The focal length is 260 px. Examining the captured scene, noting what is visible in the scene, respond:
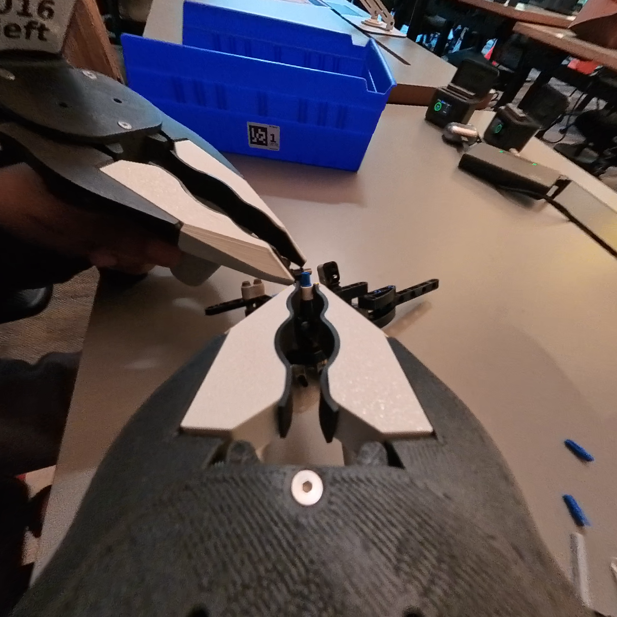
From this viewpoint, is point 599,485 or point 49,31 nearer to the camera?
point 49,31

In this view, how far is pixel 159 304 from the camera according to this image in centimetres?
20.7

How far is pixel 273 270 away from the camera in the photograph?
144mm

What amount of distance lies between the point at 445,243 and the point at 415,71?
585 mm

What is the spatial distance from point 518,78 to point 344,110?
8.146 ft

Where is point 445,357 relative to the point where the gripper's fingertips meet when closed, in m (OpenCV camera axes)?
(0.115, 0.055, 0.064)

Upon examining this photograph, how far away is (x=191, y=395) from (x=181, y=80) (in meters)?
0.356

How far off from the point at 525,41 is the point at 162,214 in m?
2.575

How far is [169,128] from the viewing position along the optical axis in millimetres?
155

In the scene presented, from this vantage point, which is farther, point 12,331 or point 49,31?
point 12,331

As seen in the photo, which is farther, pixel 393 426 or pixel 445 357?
pixel 445 357

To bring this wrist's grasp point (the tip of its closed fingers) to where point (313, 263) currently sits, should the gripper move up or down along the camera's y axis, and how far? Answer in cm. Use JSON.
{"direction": "up", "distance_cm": 3.0}

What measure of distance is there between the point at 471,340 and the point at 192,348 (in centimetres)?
23.3

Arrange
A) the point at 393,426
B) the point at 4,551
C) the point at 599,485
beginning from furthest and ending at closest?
the point at 599,485 > the point at 4,551 > the point at 393,426

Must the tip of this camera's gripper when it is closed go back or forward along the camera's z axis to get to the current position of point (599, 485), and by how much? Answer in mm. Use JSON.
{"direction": "forward", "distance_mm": 23}

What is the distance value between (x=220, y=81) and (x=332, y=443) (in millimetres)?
367

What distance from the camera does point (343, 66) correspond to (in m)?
0.416

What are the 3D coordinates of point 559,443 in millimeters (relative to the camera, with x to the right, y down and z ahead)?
(183, 98, 188)

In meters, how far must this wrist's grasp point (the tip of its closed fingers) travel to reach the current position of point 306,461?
0.110

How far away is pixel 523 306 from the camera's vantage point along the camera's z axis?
26.3 cm

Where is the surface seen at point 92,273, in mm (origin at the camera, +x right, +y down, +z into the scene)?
(-881, -143, 1054)

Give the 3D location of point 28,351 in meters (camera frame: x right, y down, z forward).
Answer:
(-0.899, 0.139, 0.831)

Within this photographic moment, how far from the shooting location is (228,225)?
13.5cm

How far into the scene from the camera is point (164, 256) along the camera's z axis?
5.98 inches

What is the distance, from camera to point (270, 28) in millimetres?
387

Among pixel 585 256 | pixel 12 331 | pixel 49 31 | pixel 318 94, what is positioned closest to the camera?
pixel 49 31

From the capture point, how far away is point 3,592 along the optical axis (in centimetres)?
13.5
